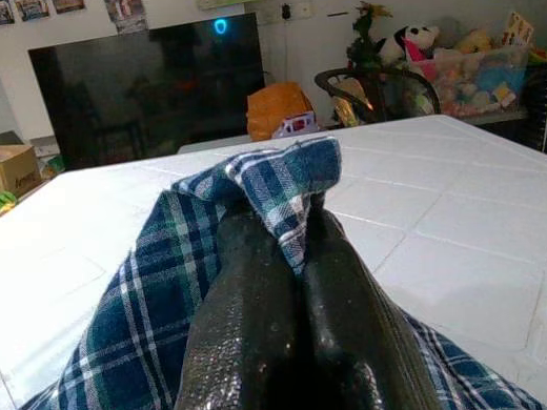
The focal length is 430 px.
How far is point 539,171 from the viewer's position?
0.497 m

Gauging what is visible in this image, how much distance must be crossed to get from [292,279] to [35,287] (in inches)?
15.80

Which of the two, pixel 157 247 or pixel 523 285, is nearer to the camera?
pixel 157 247

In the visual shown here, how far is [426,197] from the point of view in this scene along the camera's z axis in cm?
47.2

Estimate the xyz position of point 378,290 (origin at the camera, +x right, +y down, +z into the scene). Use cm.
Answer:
(1.6, 1.3, 6.7)

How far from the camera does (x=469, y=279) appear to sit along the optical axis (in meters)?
0.315

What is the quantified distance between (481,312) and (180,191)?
0.246 meters

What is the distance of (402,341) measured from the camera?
61 mm

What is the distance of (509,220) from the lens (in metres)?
0.393

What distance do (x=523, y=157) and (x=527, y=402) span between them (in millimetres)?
443

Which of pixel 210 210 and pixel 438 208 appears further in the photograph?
pixel 438 208

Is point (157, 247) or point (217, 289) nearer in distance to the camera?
point (217, 289)

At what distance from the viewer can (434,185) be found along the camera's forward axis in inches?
19.64

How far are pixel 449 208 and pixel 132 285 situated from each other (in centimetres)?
39.4

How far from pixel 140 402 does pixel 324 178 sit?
0.065 meters

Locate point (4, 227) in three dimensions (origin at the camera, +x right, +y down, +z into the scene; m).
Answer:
(-0.378, 0.032, 0.580)

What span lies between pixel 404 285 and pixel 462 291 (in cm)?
3.9

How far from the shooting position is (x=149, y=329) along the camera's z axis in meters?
0.098

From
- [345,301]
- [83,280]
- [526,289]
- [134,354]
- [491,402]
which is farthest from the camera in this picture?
[83,280]

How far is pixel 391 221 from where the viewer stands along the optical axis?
16.81 inches

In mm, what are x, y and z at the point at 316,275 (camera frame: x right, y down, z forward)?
(7, 11, 67)

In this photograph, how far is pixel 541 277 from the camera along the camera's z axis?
30.5cm

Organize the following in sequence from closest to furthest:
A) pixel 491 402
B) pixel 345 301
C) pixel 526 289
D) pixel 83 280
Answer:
pixel 345 301 → pixel 491 402 → pixel 526 289 → pixel 83 280
